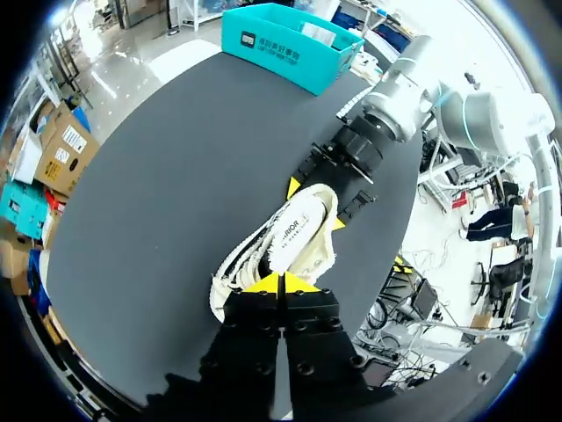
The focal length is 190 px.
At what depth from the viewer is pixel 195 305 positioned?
0.806 feet

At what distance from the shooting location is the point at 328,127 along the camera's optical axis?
379 millimetres

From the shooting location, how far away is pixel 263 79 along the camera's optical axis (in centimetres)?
38.4

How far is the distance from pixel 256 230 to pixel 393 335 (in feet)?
3.75

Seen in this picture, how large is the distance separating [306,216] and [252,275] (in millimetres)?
126

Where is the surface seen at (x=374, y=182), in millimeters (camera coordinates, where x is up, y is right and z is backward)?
(53, 199, -367)

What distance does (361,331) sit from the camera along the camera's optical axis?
34.71 inches

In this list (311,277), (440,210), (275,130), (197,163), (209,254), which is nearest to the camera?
(311,277)

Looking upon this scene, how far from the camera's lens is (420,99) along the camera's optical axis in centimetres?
17.7

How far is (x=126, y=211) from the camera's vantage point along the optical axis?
0.25 m

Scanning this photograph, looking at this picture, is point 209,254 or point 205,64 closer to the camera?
point 209,254

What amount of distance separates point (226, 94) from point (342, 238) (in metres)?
0.39

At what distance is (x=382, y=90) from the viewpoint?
20.0 cm

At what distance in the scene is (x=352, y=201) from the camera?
269 mm

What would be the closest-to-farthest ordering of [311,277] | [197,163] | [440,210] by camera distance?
1. [311,277]
2. [197,163]
3. [440,210]

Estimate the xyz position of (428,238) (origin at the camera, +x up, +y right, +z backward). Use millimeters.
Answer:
(-296, 1357, -1311)

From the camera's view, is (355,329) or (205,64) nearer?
(355,329)

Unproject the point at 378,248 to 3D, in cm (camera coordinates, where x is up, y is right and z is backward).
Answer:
(-8.3, 19.1, -33.1)

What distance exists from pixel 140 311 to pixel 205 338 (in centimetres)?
13.0

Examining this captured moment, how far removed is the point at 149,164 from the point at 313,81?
40.1 cm

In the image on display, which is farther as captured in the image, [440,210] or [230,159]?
[440,210]

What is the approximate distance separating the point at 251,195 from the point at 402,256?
141.2cm

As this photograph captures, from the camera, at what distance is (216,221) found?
0.938 feet
